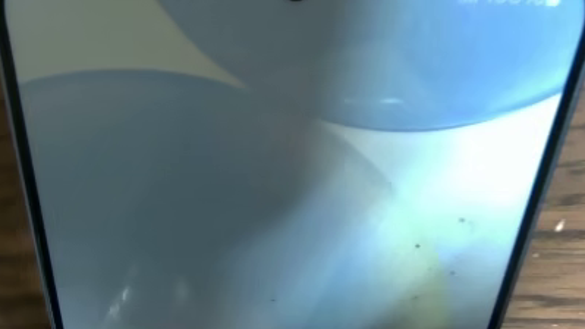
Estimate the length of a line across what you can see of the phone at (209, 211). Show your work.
Physical span: about 7.3 cm
Edge pixels: (30, 211), (535, 211)
Apparent span = 535 - 30 = 505 px
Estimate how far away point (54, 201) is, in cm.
6.7
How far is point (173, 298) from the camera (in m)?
0.074
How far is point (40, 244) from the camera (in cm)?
7.1
